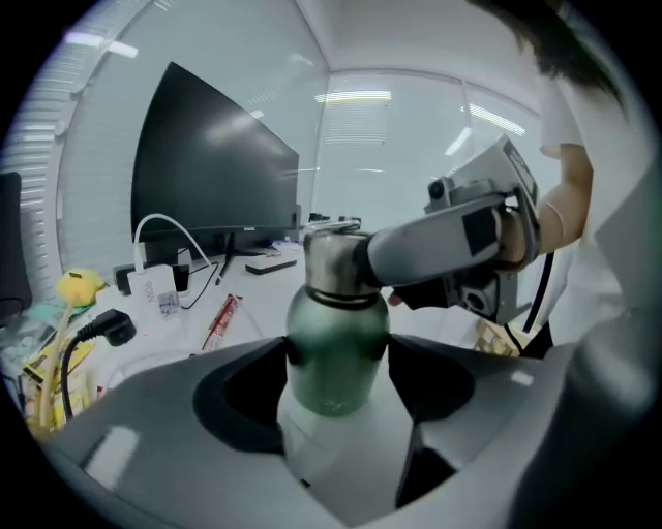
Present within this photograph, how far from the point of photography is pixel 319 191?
3.708ft

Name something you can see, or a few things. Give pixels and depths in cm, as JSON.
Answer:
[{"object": "green bottle", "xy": [336, 342], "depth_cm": 6.6}]

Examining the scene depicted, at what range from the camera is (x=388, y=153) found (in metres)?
0.931

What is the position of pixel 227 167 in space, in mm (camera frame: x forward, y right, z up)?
(313, -267, 240)

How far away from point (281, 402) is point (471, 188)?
0.227 m

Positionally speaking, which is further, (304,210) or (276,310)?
(304,210)

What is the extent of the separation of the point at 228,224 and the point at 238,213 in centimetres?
4.9

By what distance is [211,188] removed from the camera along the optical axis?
0.288 metres

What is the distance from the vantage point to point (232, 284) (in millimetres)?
304

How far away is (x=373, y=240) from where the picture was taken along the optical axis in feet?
0.198

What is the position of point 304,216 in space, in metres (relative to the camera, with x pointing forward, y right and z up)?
(1.110, -0.207, 0.340)

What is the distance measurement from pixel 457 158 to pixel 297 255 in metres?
1.268

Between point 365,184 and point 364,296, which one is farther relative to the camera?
point 365,184

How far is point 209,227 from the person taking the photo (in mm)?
306

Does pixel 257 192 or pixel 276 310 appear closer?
pixel 276 310

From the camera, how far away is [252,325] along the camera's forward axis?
0.189 m

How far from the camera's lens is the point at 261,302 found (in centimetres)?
25.5

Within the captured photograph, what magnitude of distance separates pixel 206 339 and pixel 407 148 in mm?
1341
